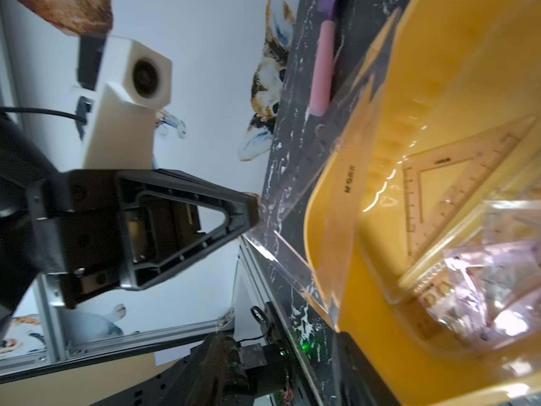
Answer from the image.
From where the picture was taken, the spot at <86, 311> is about five hundred ninety-three millimetres away.
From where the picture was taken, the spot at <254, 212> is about one hundred thirty millimetres away.
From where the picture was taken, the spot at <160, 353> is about six hundred seventy-six millimetres away.
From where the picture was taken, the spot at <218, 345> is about eighty-four millimetres away.
